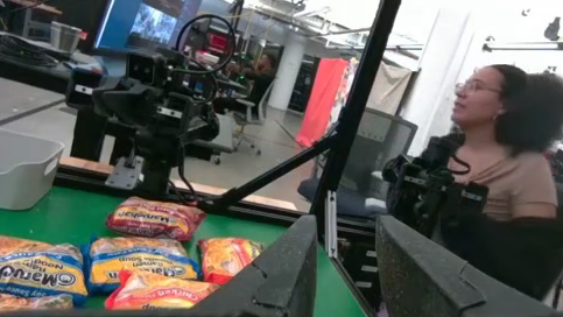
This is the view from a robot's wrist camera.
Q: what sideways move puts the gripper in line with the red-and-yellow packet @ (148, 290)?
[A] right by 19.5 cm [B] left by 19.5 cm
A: [B]
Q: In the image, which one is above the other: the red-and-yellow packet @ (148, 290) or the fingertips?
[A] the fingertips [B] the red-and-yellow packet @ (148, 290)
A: [A]
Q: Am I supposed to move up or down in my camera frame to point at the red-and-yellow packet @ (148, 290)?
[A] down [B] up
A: [A]
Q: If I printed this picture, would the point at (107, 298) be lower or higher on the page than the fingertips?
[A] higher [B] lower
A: [B]
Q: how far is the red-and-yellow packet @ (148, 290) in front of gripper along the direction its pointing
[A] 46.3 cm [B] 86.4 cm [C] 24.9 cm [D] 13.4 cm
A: [C]
